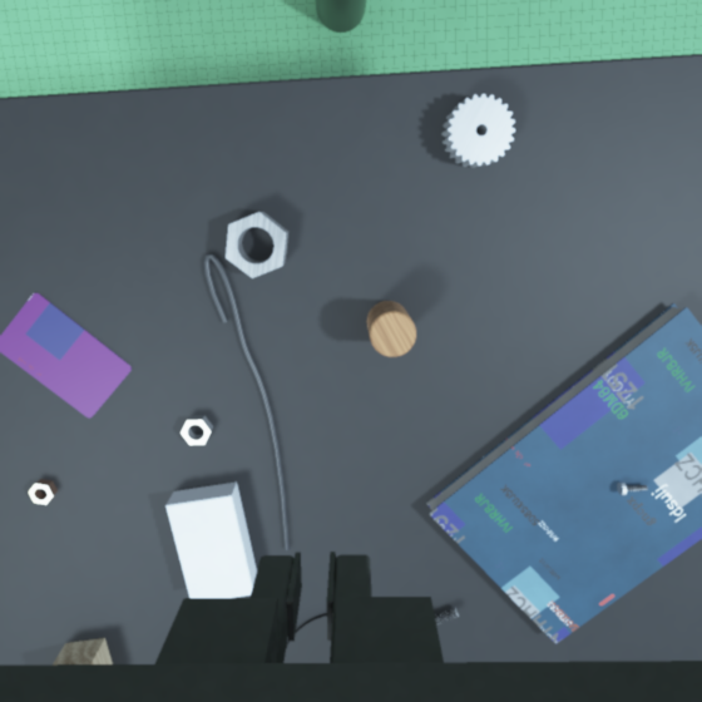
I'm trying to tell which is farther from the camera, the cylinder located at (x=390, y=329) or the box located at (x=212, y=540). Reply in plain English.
Looks like the box.
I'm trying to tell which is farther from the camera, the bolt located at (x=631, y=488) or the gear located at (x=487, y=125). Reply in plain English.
Looks like the bolt.
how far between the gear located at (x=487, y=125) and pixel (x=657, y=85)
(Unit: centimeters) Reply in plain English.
Just about 12.4cm.
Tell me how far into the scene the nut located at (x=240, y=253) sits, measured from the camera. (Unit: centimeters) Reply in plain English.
The camera is 39.2cm from the nut located at (x=240, y=253).
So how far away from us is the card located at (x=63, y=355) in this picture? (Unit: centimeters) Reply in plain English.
Maybe 42.5cm.
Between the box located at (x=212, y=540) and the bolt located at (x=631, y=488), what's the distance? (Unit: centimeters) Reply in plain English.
About 31.9cm apart.
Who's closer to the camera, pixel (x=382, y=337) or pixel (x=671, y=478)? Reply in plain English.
The closer one is pixel (x=382, y=337).
